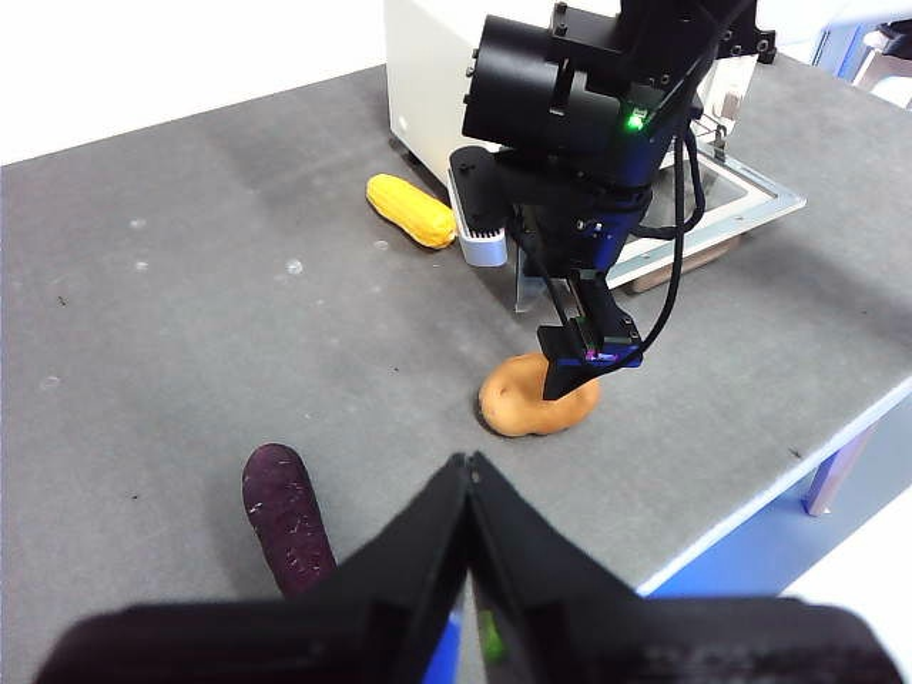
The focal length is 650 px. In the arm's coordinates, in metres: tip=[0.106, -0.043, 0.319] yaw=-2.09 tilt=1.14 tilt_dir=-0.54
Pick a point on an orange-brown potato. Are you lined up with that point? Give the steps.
Orange-brown potato: at (515, 409)
Spot straight below the gripper: below the image
Error right in the image: about 0.043 m
Error up in the image: about 0.242 m
Image right, in the arm's axes = (cos(yaw), sin(yaw)) = (cos(-2.09), sin(-2.09)) = (-0.496, -0.868)
Image up, in the arm's axes = (-sin(yaw), cos(yaw)) = (0.868, -0.496)
Move = error right * image right + error up * image up = 0.043 * (-0.496, -0.868) + 0.242 * (0.868, -0.496) = (0.189, -0.157) m
Goal = tip + move = (0.106, -0.043) + (0.189, -0.157) = (0.295, -0.200) m
Length of the move = sqrt(0.189^2 + (-0.157)^2) = 0.246 m
Lined up (within 0.02 m)? 0.246 >= 0.02, so no
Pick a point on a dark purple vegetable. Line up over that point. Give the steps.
Dark purple vegetable: at (280, 502)
Spot straight below the gripper: below the image
Error right in the image: about -0.116 m
Error up in the image: about 0.161 m
Image right, in the arm's axes = (cos(yaw), sin(yaw)) = (cos(-2.09), sin(-2.09)) = (-0.496, -0.868)
Image up, in the arm's axes = (-sin(yaw), cos(yaw)) = (0.868, -0.496)
Move = error right * image right + error up * image up = -0.116 * (-0.496, -0.868) + 0.161 * (0.868, -0.496) = (0.197, 0.021) m
Goal = tip + move = (0.106, -0.043) + (0.197, 0.021) = (0.303, -0.022) m
Length of the move = sqrt(0.197^2 + 0.021^2) = 0.198 m
Lined up to begin with (within 0.02 m)? 0.198 >= 0.02, so no
